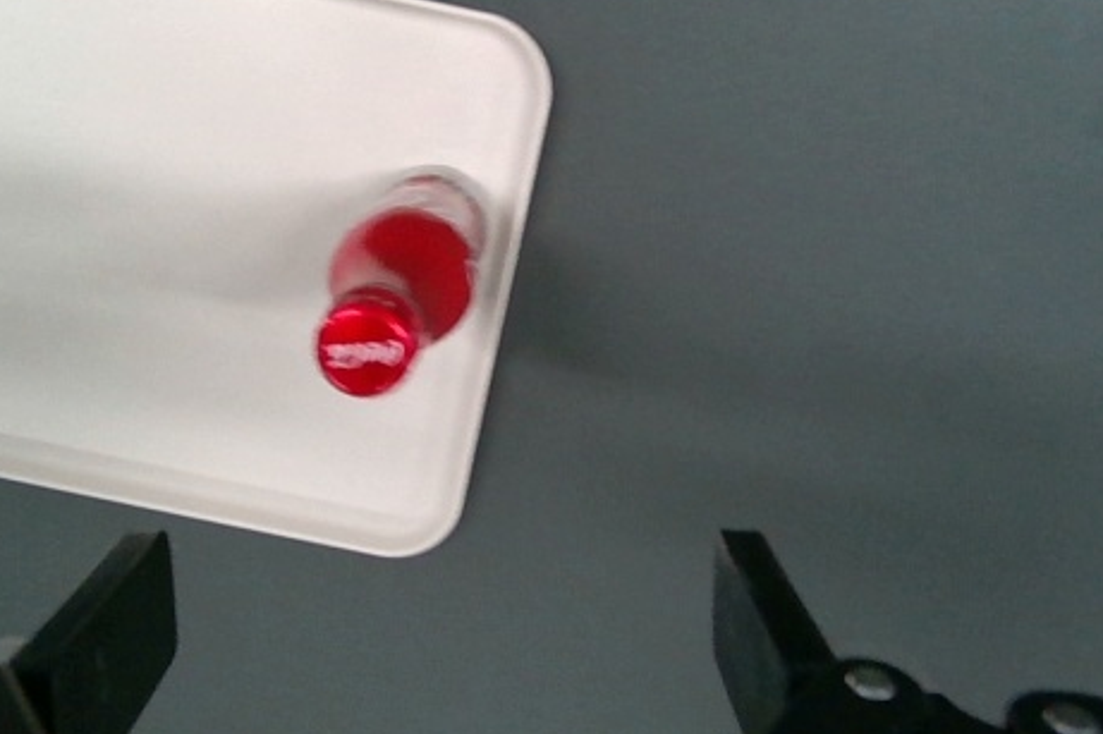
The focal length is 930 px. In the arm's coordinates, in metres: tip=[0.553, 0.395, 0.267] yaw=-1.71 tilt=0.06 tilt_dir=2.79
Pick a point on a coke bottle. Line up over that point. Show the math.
Coke bottle: pixel (395, 288)
Going straight down, the gripper lands at: (472, 294)
Gap right in the image ≈ -0.020 m
Gap up in the image ≈ 0.015 m
Image right, in the arm's axes = (cos(yaw), sin(yaw)) = (cos(-1.71), sin(-1.71)) = (-0.139, -0.990)
Image up, in the arm's axes = (-sin(yaw), cos(yaw)) = (0.990, -0.139)
Move = gap right * image right + gap up * image up = -0.020 * (-0.139, -0.990) + 0.015 * (0.990, -0.139) = (0.018, 0.018) m
New position = tip + move = (0.553, 0.395) + (0.018, 0.018) = (0.571, 0.413) m
Length of the move = sqrt(0.018^2 + 0.018^2) = 0.025 m
Lined up before the move (within 0.02 m)? 0.025 >= 0.02, so no
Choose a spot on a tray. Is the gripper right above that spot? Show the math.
Tray: pixel (29, 137)
Going straight down, the gripper lands at: (472, 294)
Gap right in the image ≈ -0.210 m
Gap up in the image ≈ 0.049 m
Image right, in the arm's axes = (cos(yaw), sin(yaw)) = (cos(-1.71), sin(-1.71)) = (-0.139, -0.990)
Image up, in the arm's axes = (-sin(yaw), cos(yaw)) = (0.990, -0.139)
Move = gap right * image right + gap up * image up = -0.210 * (-0.139, -0.990) + 0.049 * (0.990, -0.139) = (0.078, 0.201) m
New position = tip + move = (0.553, 0.395) + (0.078, 0.201) = (0.631, 0.596) m
Length of the move = sqrt(0.078^2 + 0.201^2) = 0.216 m
Lined up (within 0.02 m)? 0.216 >= 0.02, so no
